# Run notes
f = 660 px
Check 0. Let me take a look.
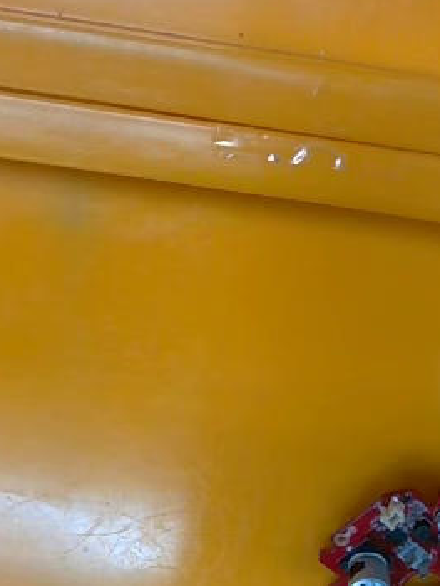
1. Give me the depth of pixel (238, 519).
25.5 cm
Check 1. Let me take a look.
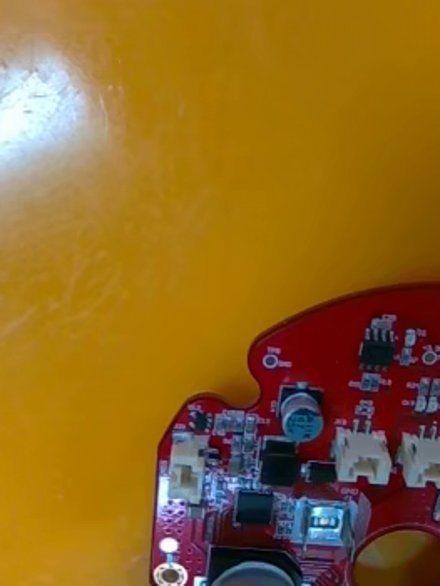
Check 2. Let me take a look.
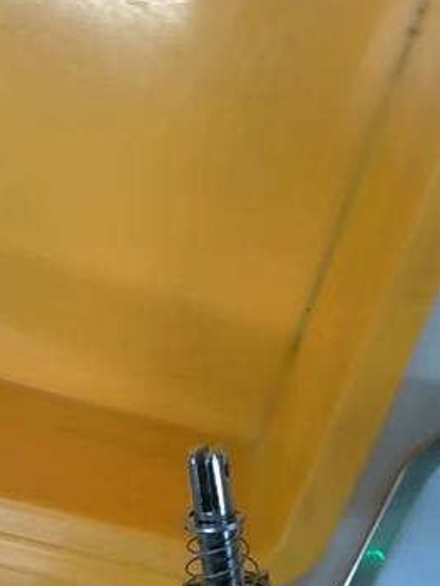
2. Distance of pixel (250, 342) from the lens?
26.6 cm
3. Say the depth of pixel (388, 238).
19.8 cm
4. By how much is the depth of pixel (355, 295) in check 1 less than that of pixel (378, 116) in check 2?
13.7 cm
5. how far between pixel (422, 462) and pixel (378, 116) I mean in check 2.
14.1 cm
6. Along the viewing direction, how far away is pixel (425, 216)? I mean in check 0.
15.7 cm
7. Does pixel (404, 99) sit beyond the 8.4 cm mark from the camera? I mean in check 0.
Yes
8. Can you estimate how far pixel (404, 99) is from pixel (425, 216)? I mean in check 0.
2.7 cm
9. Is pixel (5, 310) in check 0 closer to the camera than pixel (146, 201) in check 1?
No
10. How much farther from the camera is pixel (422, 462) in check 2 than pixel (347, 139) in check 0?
11.7 cm
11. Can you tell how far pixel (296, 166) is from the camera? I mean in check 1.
11.1 cm
